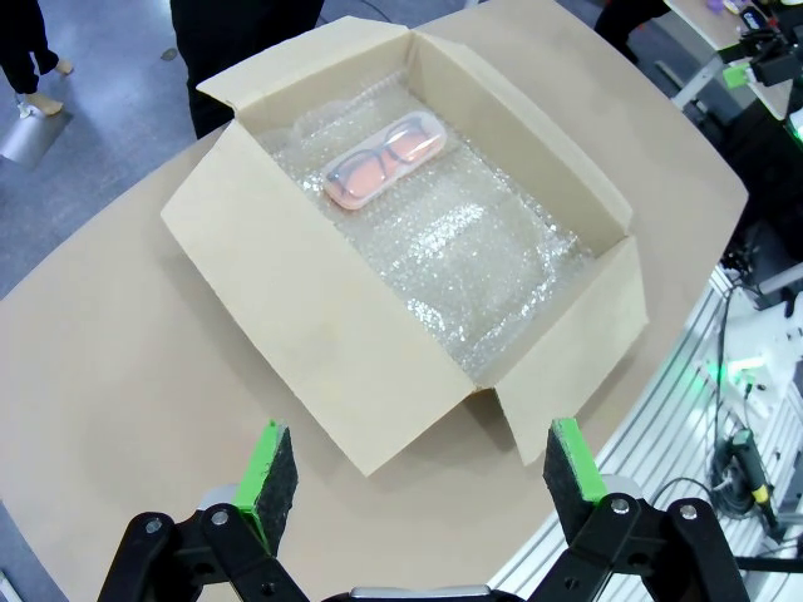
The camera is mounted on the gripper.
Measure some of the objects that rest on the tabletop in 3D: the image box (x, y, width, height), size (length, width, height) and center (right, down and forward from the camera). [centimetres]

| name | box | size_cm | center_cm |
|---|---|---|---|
| open cardboard box | [162, 18, 484, 456] | [53.1, 40.7, 10.3] | [0.9, -9.5, 46.1] |

